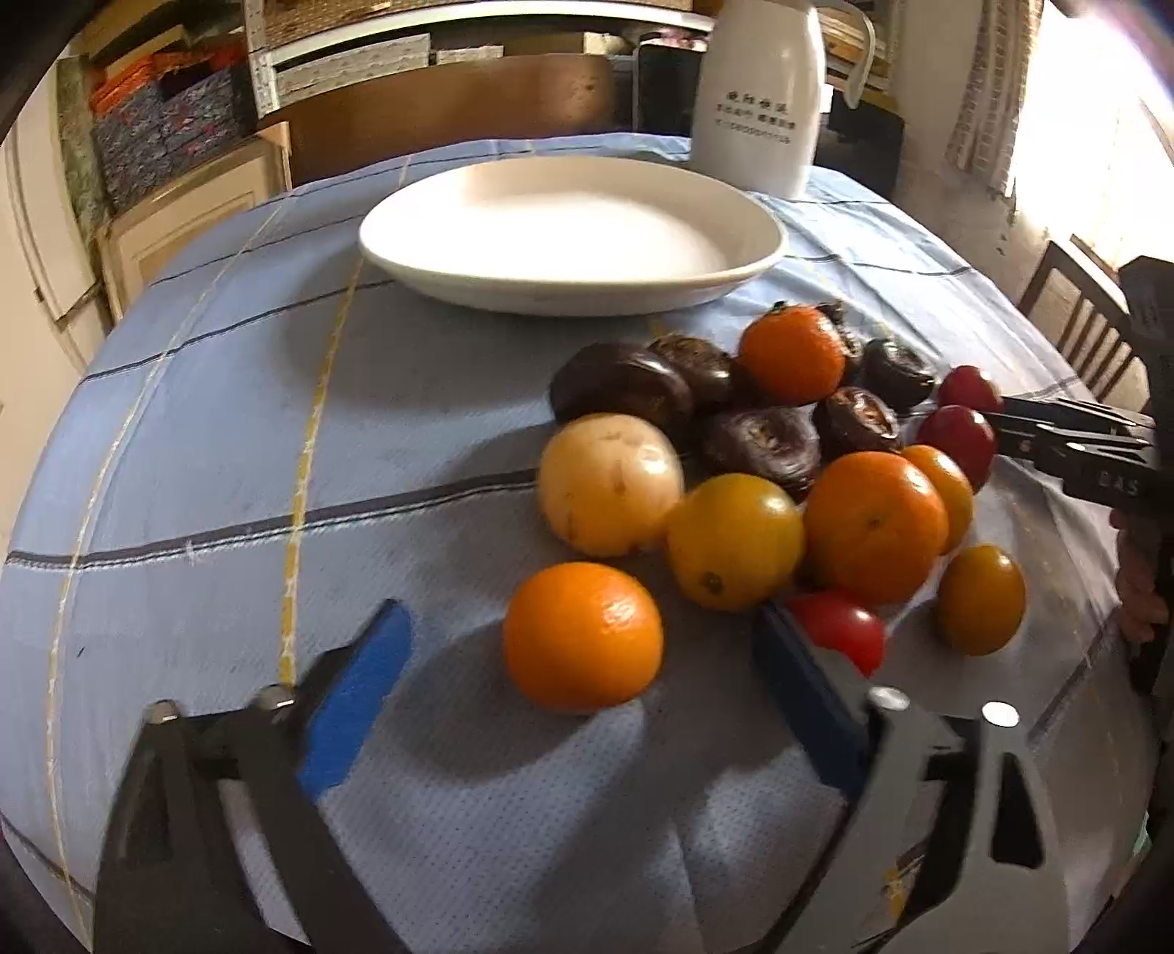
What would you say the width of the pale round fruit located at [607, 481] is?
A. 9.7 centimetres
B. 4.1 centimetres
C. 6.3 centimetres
B
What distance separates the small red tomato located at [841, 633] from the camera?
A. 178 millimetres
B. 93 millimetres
B
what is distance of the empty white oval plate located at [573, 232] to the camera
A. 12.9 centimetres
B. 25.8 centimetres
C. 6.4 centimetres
B
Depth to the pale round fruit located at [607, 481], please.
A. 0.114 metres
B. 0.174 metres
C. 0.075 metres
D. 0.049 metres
A
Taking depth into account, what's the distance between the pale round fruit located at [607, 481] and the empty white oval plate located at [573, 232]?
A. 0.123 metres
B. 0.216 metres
B
